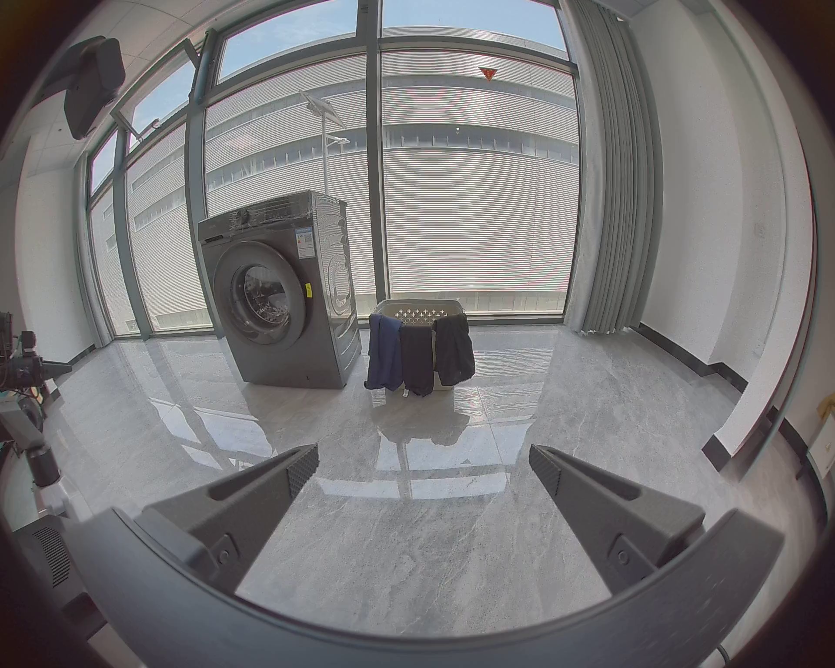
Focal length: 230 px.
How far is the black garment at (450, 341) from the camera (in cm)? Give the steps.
Actual span ≈ 25.0 cm
Edge pixels: (447, 316), (457, 382)
Span in pixels = √((457 − 447)² + (382 − 316)²) = 67 px
Depth = focal length × actual span ÷ span in pixels = 230 × 25.0 ÷ 67 = 85.8 cm
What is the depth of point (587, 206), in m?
1.138
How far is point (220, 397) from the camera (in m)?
0.905
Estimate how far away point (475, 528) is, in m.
0.463
